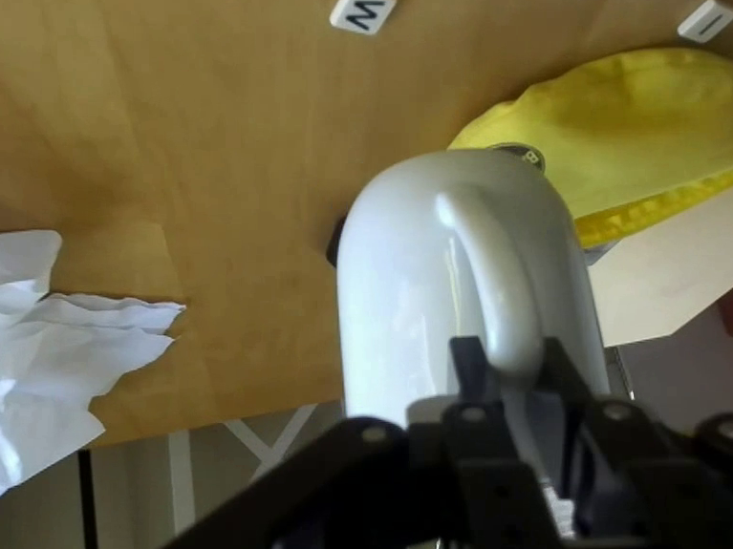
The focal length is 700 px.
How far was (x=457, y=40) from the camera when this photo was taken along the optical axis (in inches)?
10.92

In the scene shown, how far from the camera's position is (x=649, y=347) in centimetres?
143.6

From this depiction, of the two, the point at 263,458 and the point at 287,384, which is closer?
the point at 287,384

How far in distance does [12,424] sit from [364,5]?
1.092ft

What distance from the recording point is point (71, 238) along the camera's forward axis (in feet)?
1.125

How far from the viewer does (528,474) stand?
0.331 feet

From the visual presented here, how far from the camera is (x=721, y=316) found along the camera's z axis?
1.492 metres

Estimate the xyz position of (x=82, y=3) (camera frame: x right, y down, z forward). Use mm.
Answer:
(-89, -85, 226)

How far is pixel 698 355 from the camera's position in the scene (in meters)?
1.447

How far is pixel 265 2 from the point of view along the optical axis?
0.241m

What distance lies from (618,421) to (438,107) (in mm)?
214

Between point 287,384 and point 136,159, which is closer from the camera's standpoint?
point 136,159

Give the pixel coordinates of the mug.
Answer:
[393, 274]

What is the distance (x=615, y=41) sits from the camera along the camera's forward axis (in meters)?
0.298

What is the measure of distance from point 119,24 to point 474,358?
0.548 ft

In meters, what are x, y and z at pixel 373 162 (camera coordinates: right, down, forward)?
(0.003, -0.054, 0.342)

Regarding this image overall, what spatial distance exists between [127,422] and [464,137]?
42.4cm

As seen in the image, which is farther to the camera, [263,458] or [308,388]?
[263,458]

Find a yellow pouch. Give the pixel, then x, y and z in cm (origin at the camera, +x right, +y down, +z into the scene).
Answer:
(627, 131), at (11.4, -6.2, 30.5)
